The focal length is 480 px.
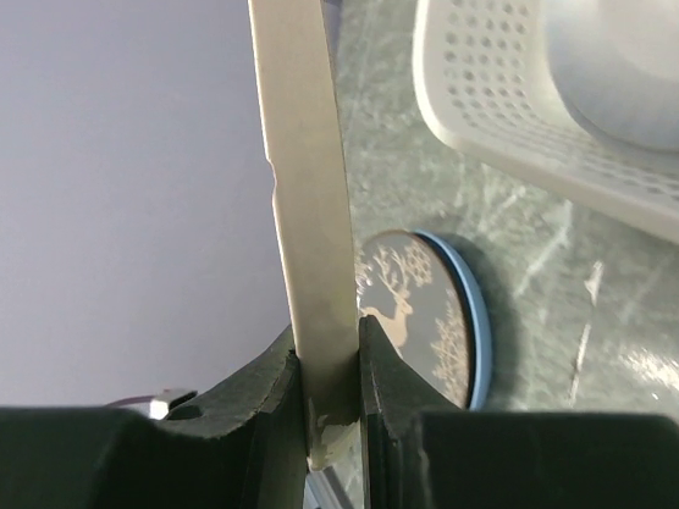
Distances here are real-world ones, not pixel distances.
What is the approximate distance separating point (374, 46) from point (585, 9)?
0.370 metres

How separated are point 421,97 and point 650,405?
8.95 inches

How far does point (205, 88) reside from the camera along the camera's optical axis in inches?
27.32

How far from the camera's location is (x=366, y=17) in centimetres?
60.2

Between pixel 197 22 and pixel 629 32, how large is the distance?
59.6 centimetres

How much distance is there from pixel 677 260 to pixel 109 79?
26.67 inches

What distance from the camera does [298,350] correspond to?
10.6cm

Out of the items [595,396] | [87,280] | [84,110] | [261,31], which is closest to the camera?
[261,31]

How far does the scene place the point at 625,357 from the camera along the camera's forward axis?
269 millimetres

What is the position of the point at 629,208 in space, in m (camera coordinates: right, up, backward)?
(0.109, 0.017, -0.176)

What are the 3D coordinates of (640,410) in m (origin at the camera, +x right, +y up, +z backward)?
(0.169, -0.088, -0.260)

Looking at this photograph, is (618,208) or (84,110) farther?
(84,110)

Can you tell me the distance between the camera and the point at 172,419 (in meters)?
0.069

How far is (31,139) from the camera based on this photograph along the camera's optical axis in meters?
0.637

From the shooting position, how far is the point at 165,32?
662mm

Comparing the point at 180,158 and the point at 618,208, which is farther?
the point at 180,158

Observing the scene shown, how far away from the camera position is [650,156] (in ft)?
0.681

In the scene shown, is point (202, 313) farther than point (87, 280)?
Yes

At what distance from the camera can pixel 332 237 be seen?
0.327ft

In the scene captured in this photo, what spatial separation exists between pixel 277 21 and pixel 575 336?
0.285 meters

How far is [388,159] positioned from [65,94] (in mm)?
438

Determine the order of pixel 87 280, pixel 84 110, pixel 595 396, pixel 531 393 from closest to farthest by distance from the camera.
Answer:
pixel 595 396 → pixel 531 393 → pixel 84 110 → pixel 87 280

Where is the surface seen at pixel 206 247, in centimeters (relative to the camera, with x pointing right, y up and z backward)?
(-20.2, 1.1, -74.0)
